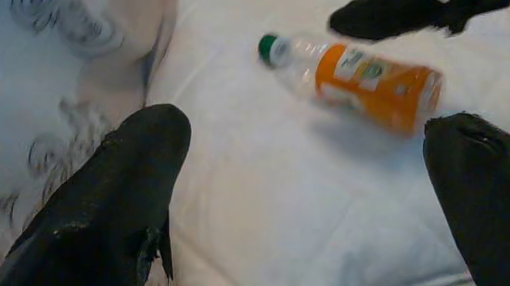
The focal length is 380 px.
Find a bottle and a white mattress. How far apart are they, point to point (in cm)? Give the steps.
Bottle: at (397, 94), depth ~ 30.2 cm
White mattress: at (306, 213), depth ~ 30.4 cm
Gap across the image ~ 11.8 cm
Depth gap = 30.4 - 30.2 = 0.2 cm
Distance = sqrt(gap across the image**2 + depth gap**2) = sqrt(11.8**2 + 0.2**2) = 11.8 cm
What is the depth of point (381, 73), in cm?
31.4
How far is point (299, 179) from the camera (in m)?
0.320
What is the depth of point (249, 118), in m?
0.365
